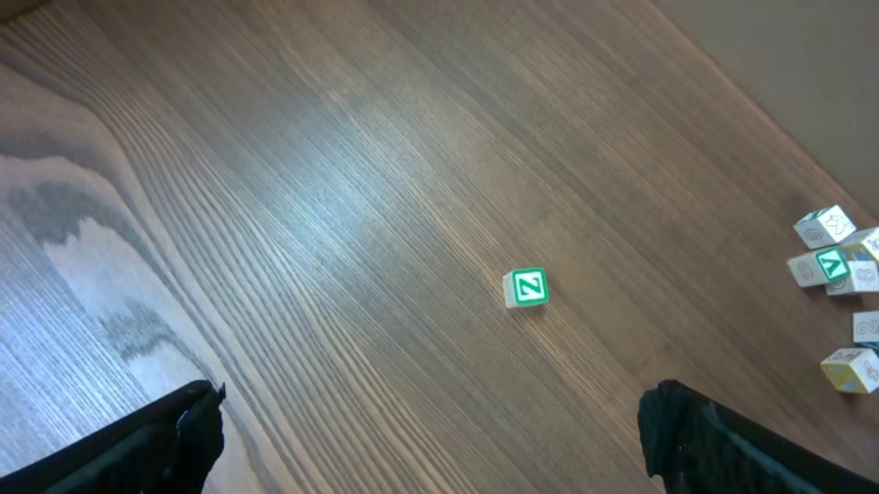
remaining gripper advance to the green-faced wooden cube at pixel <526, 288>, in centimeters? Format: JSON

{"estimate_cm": 25.7}

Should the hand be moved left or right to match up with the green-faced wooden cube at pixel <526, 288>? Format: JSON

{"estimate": "right"}

